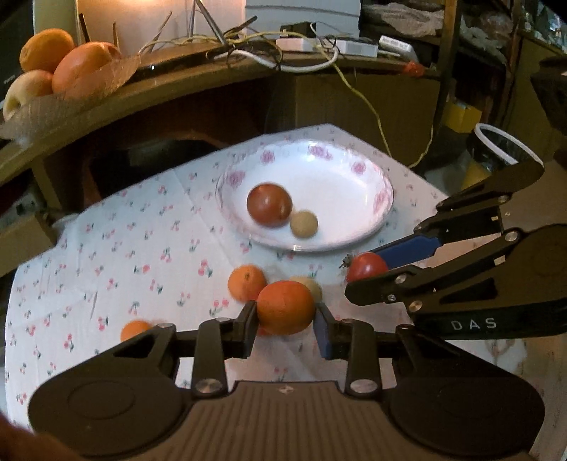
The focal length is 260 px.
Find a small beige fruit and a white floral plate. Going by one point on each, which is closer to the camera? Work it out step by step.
Small beige fruit: at (303, 223), depth ~ 23.3 cm
White floral plate: at (354, 184), depth ~ 29.3 cm
Compare the depths: 23.3 < 29.3
Closer: small beige fruit
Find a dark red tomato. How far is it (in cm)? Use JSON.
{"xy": [269, 204], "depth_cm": 23.2}
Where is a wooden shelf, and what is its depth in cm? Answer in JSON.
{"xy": [213, 78], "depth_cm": 28.6}
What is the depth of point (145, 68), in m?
0.31
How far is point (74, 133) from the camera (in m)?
0.21
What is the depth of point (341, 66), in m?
0.37
